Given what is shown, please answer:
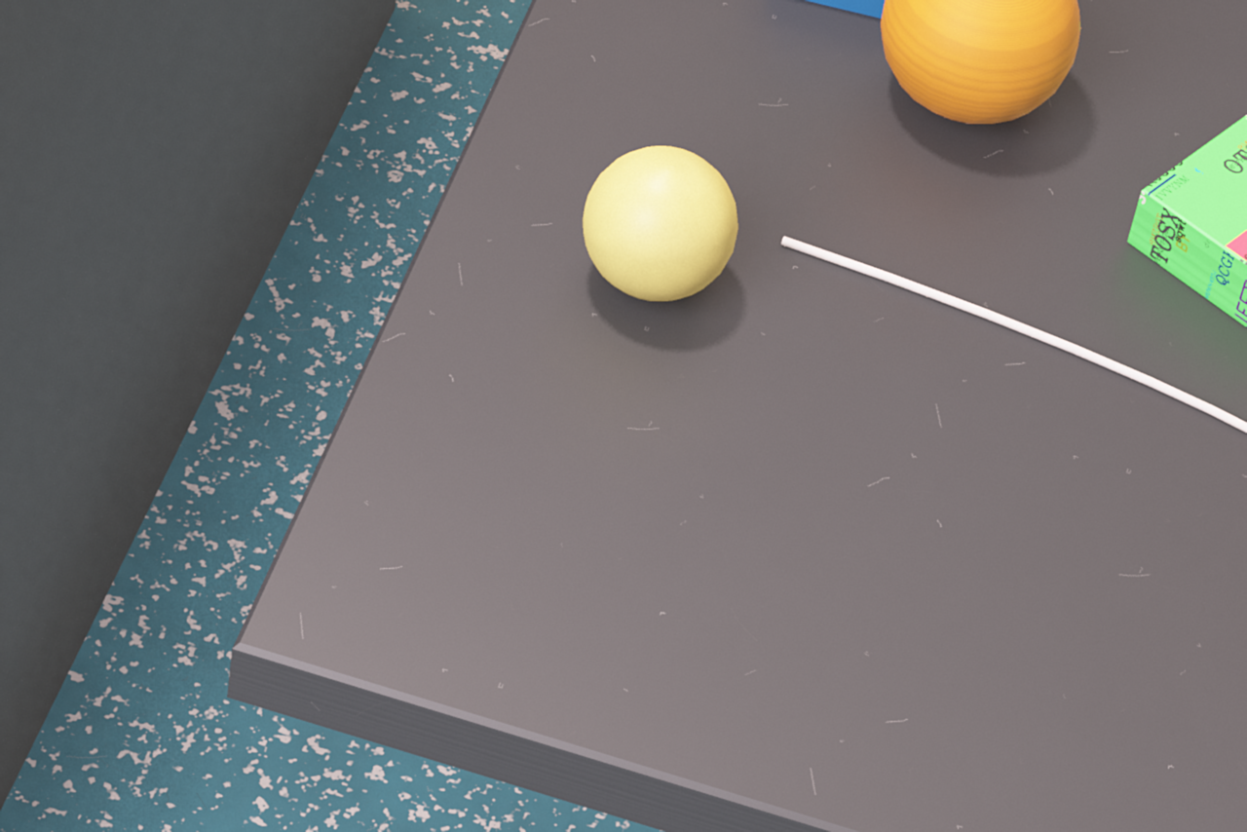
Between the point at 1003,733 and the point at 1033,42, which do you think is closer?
the point at 1003,733

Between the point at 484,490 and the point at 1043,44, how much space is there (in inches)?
11.49

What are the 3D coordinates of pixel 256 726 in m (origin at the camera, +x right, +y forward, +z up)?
(-0.191, 2.627, -0.161)

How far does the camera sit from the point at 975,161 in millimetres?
1938

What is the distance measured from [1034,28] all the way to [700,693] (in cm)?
32.0

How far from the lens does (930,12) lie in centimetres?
190.7

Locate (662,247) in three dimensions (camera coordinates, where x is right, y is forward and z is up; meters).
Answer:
(0.014, 1.826, 0.061)

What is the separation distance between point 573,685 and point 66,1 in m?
0.59

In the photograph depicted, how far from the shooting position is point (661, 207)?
1.82 metres

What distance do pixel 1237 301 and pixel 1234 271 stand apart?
0.01 metres

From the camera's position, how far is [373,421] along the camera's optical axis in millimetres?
1806

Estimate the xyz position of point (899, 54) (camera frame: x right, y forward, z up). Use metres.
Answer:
(0.105, 1.922, 0.138)

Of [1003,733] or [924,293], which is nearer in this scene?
[1003,733]

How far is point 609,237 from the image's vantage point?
1832 mm

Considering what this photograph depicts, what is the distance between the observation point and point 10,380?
2.31m

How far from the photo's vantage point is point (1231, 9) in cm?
201.8

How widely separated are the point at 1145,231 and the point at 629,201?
8.28 inches

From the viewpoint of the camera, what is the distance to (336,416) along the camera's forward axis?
9.132 ft

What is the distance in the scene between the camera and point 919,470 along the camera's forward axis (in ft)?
5.98

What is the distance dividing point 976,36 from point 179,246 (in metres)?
0.78
